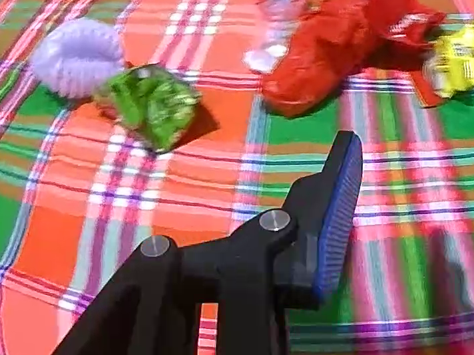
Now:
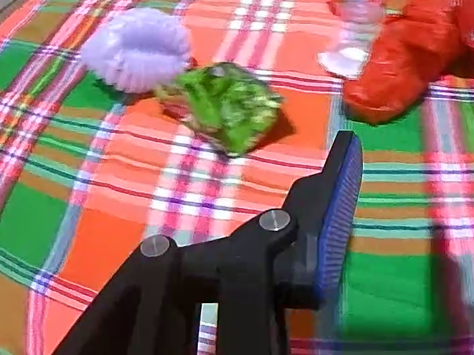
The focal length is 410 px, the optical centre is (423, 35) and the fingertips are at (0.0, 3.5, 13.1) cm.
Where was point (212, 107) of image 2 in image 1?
[136, 107]
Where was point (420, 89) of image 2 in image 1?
[334, 82]
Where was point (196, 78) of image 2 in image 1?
[121, 80]
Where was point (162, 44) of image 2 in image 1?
[98, 51]
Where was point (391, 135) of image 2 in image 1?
[307, 127]
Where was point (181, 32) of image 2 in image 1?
[115, 40]
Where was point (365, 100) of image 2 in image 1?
[278, 94]
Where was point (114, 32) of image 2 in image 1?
[53, 42]
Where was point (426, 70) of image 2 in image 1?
[340, 63]
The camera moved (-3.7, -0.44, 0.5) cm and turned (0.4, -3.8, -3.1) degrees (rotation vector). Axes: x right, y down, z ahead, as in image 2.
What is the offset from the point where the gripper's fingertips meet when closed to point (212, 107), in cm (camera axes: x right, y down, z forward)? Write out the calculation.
Same point in image 1: (136, 107)
Lens distortion: too large to triangulate
Depth by eye ≈ 17.1 cm
Right of the camera ≈ -9.8 cm
Down from the camera ≈ 3.4 cm
From the fingertips = (right, down, depth) - fingertips = (-9.8, 3.4, 17.1) - (0.0, 3.5, 13.1) = (-9.8, -0.1, 4.0) cm
Between the fingers? no
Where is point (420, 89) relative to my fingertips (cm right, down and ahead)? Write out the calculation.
Same point in image 1: (334, 82)
Lens distortion: small
With the camera's turn undone = (334, 82) rotated by (-0.4, 3.8, 3.1) degrees = (360, 80)
Disparity in x = 360 - 420 = -60 px
Pixels from centre = 360 - 423 = -63 px
Depth = (focal length · move right - pixels from centre · move ahead) / disparity = (410 · (-3.7) - (-63) · 0.5) / (-60) = (-1517 - (-31.5)) / (-60) = -1485.5 / (-60) = 24.8 cm
Right of the camera = (x - centre x) · depth / focal length = (420 - 423) · 24.8 / 410 = -0.2 cm
Down from the camera = (y - centre y) · depth / focal length = (89 - 35) · 24.8 / 410 = 3.3 cm
From the fingertips = (right, down, depth) - fingertips = (-0.2, 3.3, 24.8) - (0.0, 3.5, 13.1) = (-0.2, -0.2, 11.7) cm
Between the fingers? no
